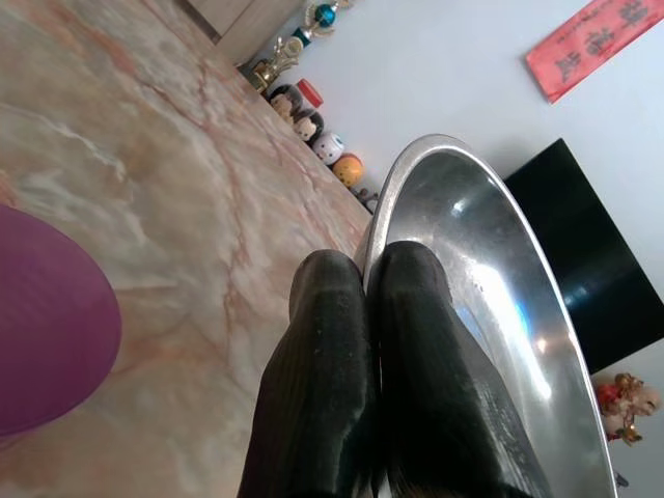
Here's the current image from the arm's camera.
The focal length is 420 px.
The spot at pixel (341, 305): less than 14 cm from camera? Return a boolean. True
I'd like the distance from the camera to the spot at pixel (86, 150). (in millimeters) 316 mm
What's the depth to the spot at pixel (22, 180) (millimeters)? 255 mm
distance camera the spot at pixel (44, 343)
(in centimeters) 12.6 cm
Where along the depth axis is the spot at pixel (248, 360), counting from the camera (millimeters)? 314 mm
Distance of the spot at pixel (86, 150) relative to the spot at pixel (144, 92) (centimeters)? 15.9 cm
